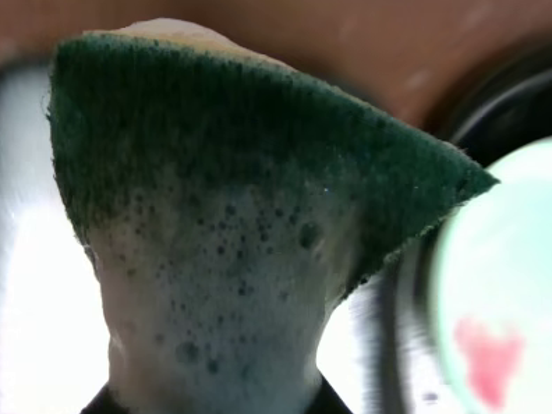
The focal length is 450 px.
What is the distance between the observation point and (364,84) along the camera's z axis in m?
0.267

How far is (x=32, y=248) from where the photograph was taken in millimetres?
186

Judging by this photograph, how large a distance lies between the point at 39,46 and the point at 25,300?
12.9cm

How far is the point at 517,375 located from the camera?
26.0cm

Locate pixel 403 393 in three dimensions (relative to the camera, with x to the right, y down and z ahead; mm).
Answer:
(56, 84, 214)

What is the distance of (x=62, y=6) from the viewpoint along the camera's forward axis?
8.78 inches

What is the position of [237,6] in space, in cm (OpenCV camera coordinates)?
(-2.2, -11.4, 25.1)

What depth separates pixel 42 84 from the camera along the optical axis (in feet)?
0.623

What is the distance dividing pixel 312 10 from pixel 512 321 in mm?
205

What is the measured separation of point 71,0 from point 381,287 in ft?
0.706

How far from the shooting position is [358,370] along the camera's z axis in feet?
0.708

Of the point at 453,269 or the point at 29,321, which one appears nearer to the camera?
the point at 29,321

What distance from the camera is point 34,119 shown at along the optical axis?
0.624ft

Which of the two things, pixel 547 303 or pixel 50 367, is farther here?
pixel 547 303

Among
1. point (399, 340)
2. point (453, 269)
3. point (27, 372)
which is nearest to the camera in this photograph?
point (27, 372)

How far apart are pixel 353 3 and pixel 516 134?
12.2cm

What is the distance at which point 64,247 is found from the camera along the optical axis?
0.192 meters
